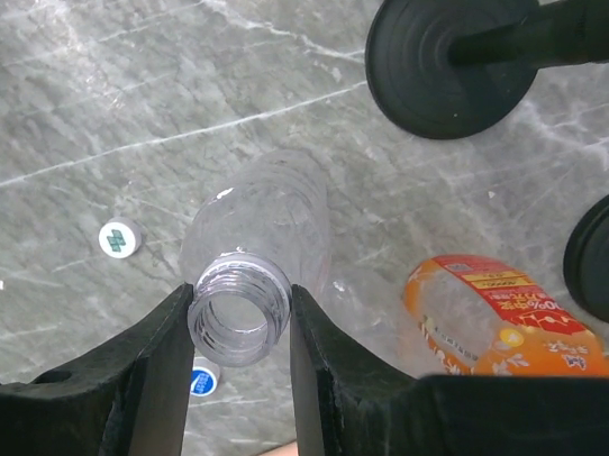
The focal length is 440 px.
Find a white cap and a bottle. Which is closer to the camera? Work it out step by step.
White cap: pixel (120, 235), depth: about 33.2 cm
Bottle: pixel (257, 239), depth: about 16.4 cm
Comparison: 16.4 < 33.2
Closer: bottle
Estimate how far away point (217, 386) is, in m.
0.385
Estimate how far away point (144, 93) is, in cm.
30.9
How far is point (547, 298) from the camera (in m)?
0.242
